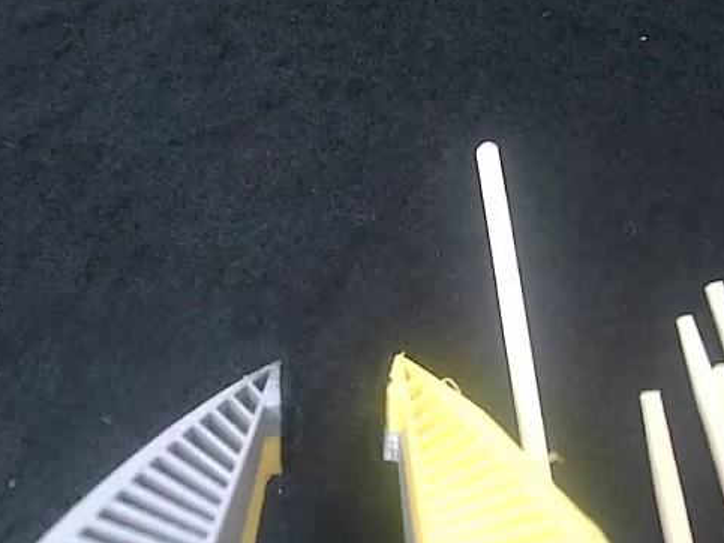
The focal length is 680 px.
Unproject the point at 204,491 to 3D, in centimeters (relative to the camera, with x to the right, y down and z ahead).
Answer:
(-2.3, 3.2, 9.8)

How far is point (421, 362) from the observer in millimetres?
171

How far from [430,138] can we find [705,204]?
0.266 feet

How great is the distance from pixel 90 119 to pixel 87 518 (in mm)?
129

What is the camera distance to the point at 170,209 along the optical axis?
18.1cm

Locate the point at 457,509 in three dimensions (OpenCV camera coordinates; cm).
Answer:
(1.4, 3.4, 9.5)

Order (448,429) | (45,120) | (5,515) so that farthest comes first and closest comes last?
(45,120), (5,515), (448,429)

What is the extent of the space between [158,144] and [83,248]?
0.114 ft

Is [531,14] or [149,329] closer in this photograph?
[149,329]

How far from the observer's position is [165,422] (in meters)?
0.160

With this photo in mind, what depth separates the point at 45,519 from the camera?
150 millimetres

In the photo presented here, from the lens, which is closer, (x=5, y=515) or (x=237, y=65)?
(x=5, y=515)

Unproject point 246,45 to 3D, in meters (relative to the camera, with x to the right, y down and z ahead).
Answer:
(-0.034, -0.066, 0.202)

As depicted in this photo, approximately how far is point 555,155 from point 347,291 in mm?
74

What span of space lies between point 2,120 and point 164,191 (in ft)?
0.155

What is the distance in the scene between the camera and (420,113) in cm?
19.9

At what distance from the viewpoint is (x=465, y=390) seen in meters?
0.169

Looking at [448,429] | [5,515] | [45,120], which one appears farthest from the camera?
[45,120]

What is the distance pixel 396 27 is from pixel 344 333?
0.324 ft

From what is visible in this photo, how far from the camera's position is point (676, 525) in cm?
16.0

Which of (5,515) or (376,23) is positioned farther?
(376,23)

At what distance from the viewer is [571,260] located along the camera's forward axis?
18.5cm

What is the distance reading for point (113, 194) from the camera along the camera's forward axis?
0.180 metres
